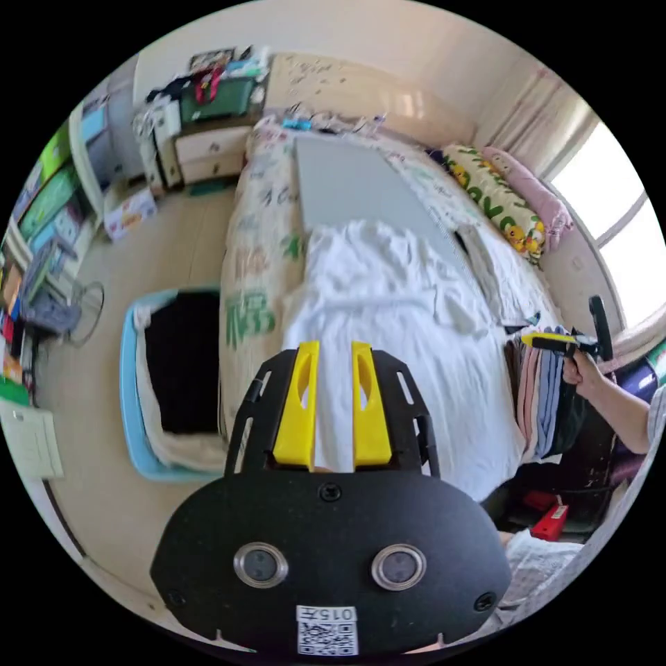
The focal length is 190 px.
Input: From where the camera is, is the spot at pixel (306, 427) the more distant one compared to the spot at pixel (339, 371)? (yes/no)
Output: No
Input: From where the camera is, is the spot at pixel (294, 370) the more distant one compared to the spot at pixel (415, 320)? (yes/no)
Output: No
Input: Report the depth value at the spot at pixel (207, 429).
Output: The distance between the lens and the spot at pixel (207, 429) is 0.352 m.
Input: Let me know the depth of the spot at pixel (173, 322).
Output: The photo places the spot at pixel (173, 322) at a depth of 0.359 m.
